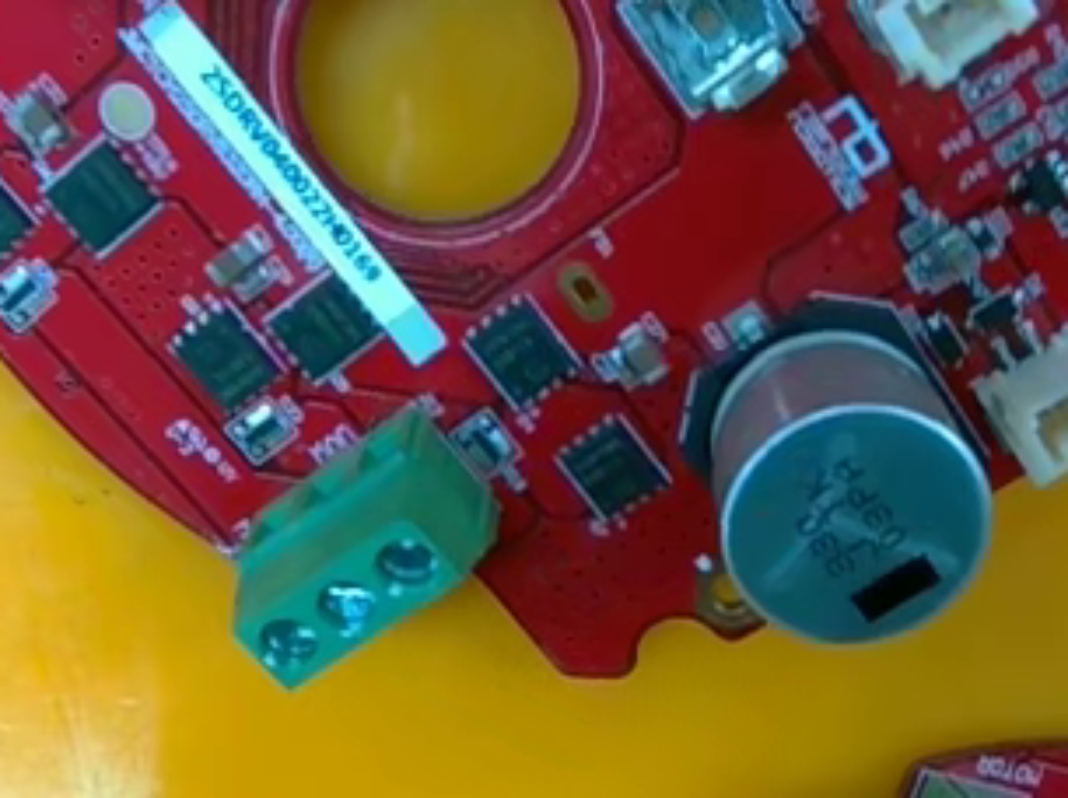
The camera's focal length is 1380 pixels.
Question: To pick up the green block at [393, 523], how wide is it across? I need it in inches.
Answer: 0.8 inches

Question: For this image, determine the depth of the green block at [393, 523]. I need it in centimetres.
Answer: 8.6 centimetres

